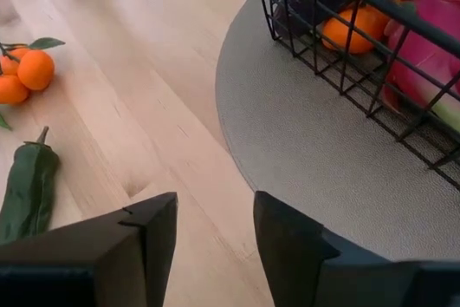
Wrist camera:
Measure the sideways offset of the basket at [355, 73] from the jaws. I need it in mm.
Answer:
Right 137 millimeters.
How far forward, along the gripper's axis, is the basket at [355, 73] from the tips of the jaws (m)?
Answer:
0.168 meters.
